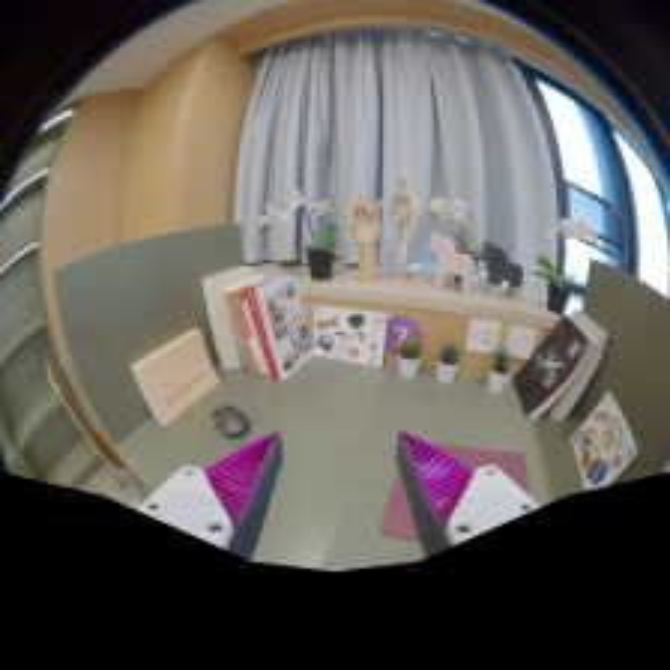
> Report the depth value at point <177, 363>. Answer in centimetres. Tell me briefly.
Close to 54.1 cm.
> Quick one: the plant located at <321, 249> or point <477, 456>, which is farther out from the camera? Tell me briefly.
That would be the plant located at <321, 249>.
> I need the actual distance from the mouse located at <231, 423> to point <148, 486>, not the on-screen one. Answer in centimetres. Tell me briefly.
Roughly 23.6 cm in a straight line.
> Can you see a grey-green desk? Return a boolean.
True
